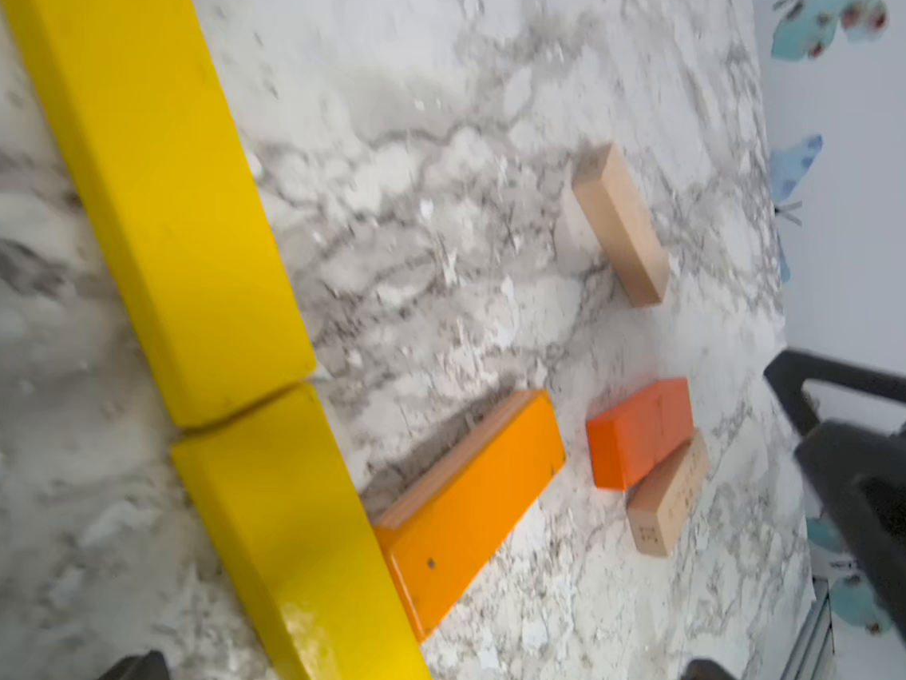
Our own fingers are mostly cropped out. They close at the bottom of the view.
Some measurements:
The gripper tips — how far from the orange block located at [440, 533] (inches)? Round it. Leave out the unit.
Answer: 2
